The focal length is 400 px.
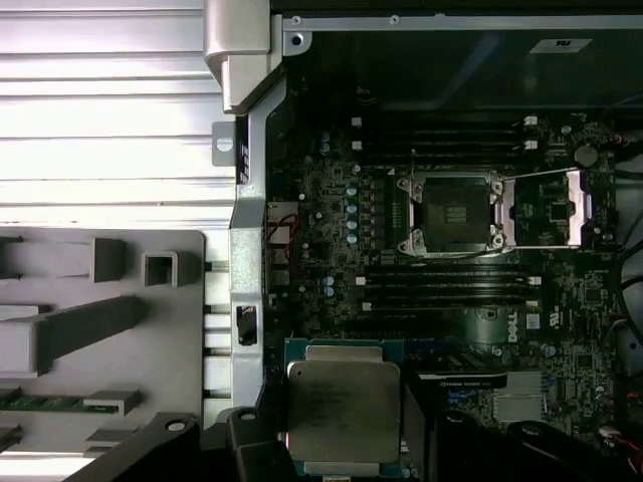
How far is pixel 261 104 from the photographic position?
216mm

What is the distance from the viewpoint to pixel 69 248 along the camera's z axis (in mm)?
365

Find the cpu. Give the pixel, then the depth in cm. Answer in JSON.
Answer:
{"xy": [345, 410], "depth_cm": 14.7}

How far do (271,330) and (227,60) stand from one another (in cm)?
18.0

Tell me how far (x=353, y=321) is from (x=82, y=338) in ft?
0.687

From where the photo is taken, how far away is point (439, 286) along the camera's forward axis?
1.141ft

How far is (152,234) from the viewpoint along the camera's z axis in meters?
0.366

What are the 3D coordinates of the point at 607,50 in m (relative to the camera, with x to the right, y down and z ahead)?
(0.171, -0.118, 0.235)

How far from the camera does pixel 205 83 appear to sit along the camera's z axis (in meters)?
0.369

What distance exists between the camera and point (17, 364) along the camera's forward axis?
22.6 cm

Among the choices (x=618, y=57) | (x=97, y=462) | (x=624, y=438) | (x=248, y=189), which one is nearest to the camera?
(x=97, y=462)

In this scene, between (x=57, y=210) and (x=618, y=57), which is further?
(x=57, y=210)

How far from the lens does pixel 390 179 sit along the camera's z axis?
0.349m

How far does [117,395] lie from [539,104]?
1.477 feet

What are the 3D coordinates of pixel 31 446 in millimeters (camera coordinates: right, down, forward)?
(-269, 185, 368)

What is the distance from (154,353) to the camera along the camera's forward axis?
1.199 feet

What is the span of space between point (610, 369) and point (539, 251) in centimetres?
12.2

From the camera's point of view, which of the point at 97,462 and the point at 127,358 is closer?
the point at 97,462
